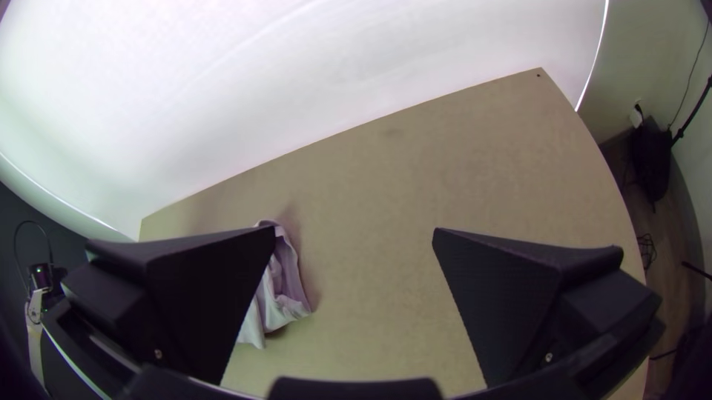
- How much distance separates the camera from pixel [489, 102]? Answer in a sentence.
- I'd say 36.1 cm.
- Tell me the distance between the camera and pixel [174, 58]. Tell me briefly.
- Maybe 29.2 cm.
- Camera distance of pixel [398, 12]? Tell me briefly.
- 31.0 cm.
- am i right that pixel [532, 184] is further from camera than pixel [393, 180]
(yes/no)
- No
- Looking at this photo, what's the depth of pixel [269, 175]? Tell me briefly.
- Roughly 47.7 cm.
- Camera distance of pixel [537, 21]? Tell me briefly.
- Looks like 31.3 cm.
